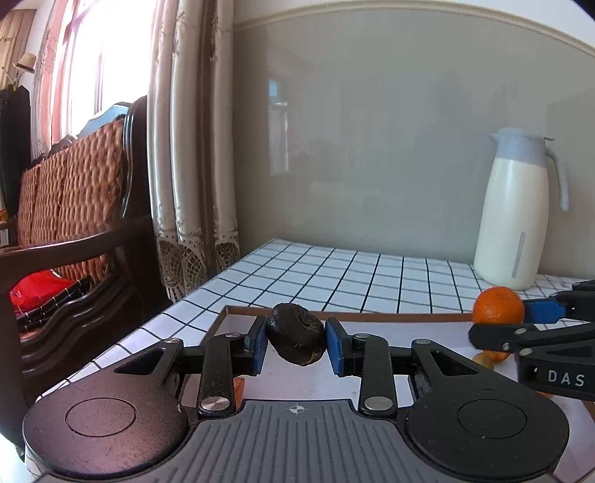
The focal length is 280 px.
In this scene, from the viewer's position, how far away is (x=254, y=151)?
0.599 meters

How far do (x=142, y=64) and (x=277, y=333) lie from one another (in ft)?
3.758

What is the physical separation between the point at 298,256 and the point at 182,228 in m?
0.251

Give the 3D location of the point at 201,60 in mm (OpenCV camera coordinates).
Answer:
(-209, -426, 465)

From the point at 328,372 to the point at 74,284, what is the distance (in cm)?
69.8

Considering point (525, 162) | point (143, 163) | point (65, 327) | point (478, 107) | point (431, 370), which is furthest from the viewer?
point (143, 163)

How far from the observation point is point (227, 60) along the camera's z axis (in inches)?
18.80

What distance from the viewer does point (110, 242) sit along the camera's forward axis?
0.514 m

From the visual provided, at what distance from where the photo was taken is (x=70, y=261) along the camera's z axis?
1.342ft

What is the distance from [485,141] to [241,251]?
2.006 ft

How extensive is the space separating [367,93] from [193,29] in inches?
15.77

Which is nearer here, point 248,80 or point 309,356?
point 309,356

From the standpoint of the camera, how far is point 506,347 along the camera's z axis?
0.413 feet

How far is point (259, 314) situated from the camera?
0.264m

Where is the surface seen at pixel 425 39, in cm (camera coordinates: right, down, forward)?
(25.6, -43.4, 38.3)

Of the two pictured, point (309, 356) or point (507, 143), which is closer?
point (309, 356)

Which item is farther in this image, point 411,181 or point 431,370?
point 411,181

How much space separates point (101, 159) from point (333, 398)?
0.802m

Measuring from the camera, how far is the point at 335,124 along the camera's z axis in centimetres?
51.7

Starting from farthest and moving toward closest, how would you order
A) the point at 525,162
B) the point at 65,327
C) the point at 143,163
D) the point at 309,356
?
the point at 143,163, the point at 65,327, the point at 525,162, the point at 309,356

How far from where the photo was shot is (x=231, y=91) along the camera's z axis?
1.684ft

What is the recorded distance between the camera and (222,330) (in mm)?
250

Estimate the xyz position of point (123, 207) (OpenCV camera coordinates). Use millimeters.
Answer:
(-434, -121, 589)
